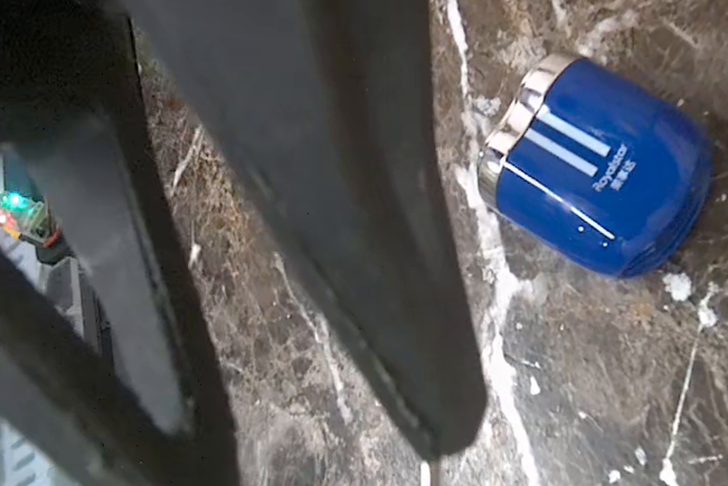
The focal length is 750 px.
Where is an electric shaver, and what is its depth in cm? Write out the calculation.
Position in the image: (604, 170)
Opposite edges: (507, 114), (692, 226)
Size in pixels = sqrt((692 - 507)**2 + (226 - 114)**2) = 216 px
Physical size ~ 6.8 cm
Distance = focal length * physical size / size in pixels = 750 * 6.8 / 216 = 23.6 cm
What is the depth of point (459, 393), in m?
0.088
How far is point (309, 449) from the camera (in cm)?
30.2
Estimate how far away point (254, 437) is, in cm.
31.9
